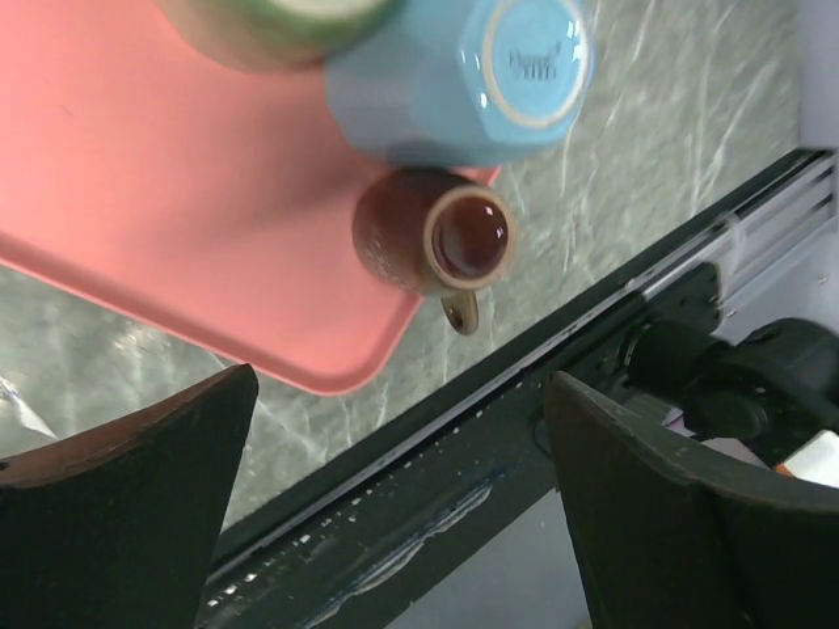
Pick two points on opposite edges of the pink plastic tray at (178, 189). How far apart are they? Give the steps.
True size ≈ 12.4 cm
Edge pixels: (142, 318), (244, 73)
Size in pixels = √((244 - 142)² + (318 - 73)²) = 265 px
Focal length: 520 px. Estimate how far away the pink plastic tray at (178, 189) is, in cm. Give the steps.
Depth = focal length × true size / size in pixels = 520 × 12.4 / 265 = 24.3 cm
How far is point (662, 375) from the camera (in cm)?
38.5
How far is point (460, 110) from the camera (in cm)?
17.9
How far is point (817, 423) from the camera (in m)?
0.29
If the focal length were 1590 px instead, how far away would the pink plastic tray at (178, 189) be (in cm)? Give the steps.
Depth = focal length × true size / size in pixels = 1590 × 12.4 / 265 = 74.4 cm
